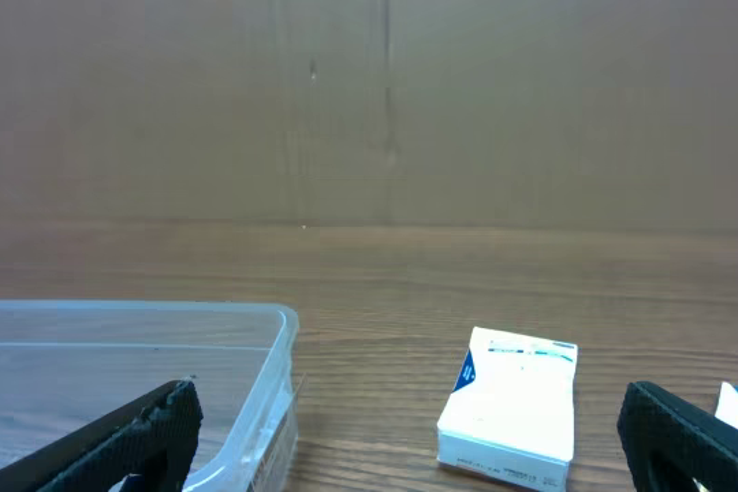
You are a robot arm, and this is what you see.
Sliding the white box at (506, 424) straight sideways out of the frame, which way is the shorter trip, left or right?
right
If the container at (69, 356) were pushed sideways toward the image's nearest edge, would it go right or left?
left
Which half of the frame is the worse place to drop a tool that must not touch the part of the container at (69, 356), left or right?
left
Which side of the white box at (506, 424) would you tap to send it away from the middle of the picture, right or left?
left
